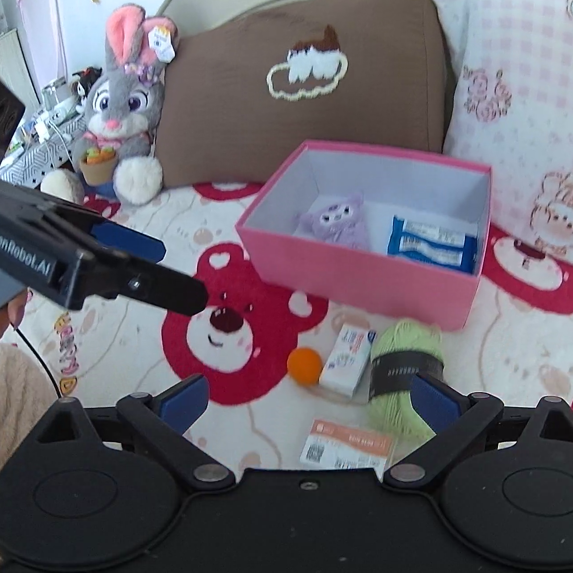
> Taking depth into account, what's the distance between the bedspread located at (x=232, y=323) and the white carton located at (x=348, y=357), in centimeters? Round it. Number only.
17
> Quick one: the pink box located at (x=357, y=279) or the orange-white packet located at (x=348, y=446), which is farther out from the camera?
pink box
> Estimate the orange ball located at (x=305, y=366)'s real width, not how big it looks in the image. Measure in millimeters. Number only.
41
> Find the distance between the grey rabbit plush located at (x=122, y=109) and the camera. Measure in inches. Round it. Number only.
22
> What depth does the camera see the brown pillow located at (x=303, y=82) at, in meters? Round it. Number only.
0.43
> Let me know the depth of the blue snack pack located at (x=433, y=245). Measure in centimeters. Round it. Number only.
42
